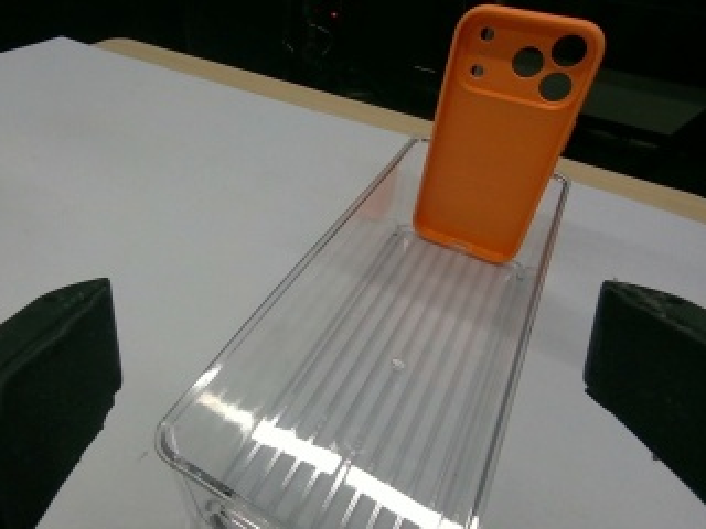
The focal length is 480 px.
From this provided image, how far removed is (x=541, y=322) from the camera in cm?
30.7

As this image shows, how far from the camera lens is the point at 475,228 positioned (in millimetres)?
338

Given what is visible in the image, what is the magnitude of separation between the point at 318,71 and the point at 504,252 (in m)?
1.894

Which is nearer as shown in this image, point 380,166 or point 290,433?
point 290,433

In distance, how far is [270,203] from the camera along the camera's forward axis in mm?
373

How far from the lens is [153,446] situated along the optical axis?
0.216 metres

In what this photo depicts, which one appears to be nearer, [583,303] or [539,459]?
[539,459]

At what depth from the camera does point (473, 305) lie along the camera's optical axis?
1.016ft

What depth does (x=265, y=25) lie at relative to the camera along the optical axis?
164.3 centimetres

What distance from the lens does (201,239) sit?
13.09 inches

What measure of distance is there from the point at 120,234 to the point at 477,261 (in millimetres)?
253

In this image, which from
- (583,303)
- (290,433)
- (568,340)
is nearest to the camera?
(290,433)

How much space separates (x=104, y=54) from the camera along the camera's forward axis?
1.901ft

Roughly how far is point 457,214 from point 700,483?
0.895ft

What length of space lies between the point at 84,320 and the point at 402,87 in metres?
2.115

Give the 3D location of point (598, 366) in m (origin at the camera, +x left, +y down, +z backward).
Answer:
(-0.043, 0.018, -0.089)

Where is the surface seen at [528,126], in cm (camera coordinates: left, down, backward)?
(-10.0, -8.0, -28.6)

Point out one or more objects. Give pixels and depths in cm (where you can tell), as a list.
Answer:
- clear ribbed tray (360, 386)
- orange phone case (506, 133): 29.3 cm
